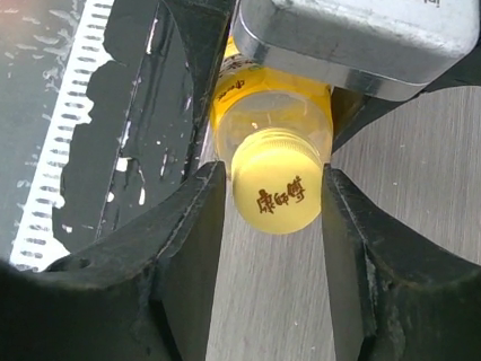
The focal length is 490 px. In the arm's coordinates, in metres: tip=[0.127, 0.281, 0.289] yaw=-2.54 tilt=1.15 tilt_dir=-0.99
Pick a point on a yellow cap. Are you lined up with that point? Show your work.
Yellow cap: at (276, 161)
Going straight down, the gripper lands at: (270, 176)
Offset right in the image ≈ 0.001 m
Offset up in the image ≈ 0.004 m
Image right, in the arm's axes = (cos(yaw), sin(yaw)) = (cos(-2.54), sin(-2.54)) = (-0.824, -0.566)
Image up, in the arm's axes = (-sin(yaw), cos(yaw)) = (0.566, -0.824)
Move = offset right · image right + offset up · image up = 0.001 · (-0.824, -0.566) + 0.004 · (0.566, -0.824) = (0.001, -0.004) m
New position = tip + move = (0.127, 0.281) + (0.001, -0.004) = (0.128, 0.277) m
Distance to move = √(0.001² + (-0.004)²) = 0.004 m
Lined up (within 0.02 m)? 0.004 < 0.02, so yes
